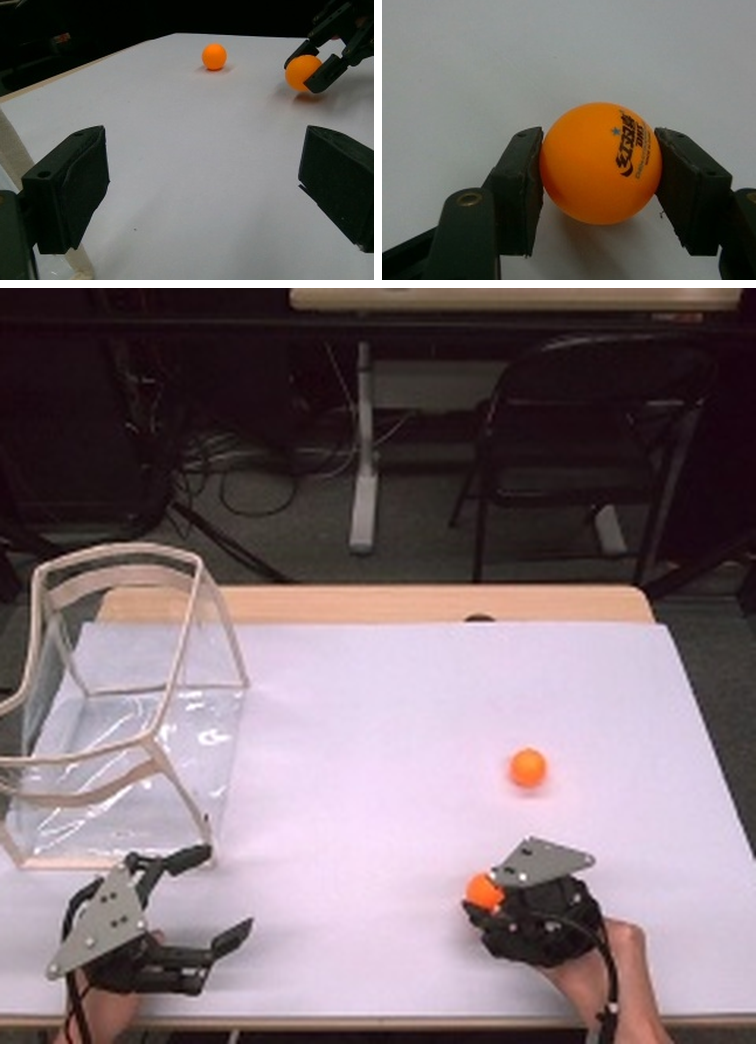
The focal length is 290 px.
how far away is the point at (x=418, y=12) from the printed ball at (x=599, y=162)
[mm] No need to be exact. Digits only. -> 158
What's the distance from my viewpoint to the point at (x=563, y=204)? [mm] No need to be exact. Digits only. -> 76
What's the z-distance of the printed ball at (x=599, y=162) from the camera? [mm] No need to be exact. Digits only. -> 66
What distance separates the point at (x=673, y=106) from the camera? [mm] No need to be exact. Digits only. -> 150
